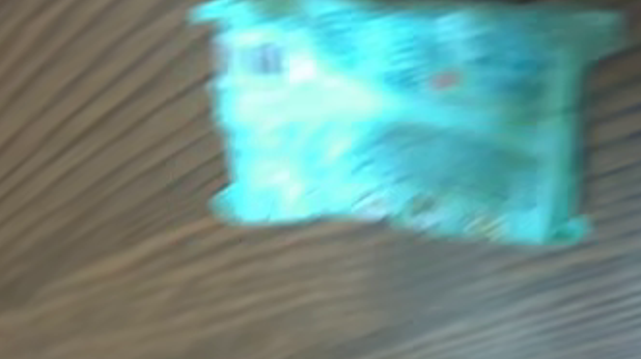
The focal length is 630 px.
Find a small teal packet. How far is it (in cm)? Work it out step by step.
Pixel: (398, 105)
Edge pixels: (399, 227), (409, 3)
Size in the image = √((409 - 399)² + (227 - 3)²) = 224 px
True size ≈ 6.7 cm
Depth = focal length × true size / size in the image = 630 × 6.7 / 224 = 18.8 cm
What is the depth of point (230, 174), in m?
0.241
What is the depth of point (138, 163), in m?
0.253
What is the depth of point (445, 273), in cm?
23.2
